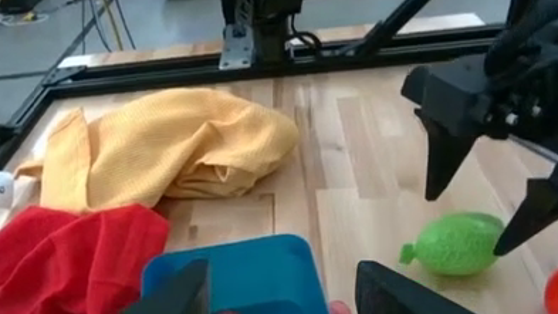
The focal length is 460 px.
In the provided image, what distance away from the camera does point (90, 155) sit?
1.875 ft

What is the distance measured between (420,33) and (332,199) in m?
0.55

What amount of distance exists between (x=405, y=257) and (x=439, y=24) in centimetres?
77.5

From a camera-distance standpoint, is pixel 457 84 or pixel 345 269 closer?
pixel 457 84

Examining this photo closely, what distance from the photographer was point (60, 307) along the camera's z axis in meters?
0.39

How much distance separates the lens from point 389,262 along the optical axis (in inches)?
19.42

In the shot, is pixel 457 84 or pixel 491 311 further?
pixel 491 311

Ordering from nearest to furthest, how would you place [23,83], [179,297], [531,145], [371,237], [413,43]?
1. [179,297]
2. [531,145]
3. [371,237]
4. [413,43]
5. [23,83]

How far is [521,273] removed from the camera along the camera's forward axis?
0.47 meters

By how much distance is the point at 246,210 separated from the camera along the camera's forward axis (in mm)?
588

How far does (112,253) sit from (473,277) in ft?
1.15

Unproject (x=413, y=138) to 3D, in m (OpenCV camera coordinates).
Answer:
(0.200, -0.026, 0.710)

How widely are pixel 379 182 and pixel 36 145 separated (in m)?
0.56

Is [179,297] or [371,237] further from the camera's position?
[371,237]

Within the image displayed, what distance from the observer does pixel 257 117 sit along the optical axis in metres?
0.65

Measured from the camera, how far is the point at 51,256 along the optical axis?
0.41 meters

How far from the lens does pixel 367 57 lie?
36.71 inches

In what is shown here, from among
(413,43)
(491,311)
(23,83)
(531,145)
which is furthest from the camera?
(23,83)

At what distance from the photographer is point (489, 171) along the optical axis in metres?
0.63

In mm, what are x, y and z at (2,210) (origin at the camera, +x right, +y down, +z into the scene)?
(-379, 73, 595)

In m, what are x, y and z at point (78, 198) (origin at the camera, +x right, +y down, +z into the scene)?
(-0.225, 0.046, 0.498)

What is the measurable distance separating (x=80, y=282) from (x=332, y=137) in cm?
45.1

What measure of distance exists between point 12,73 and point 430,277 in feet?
13.30
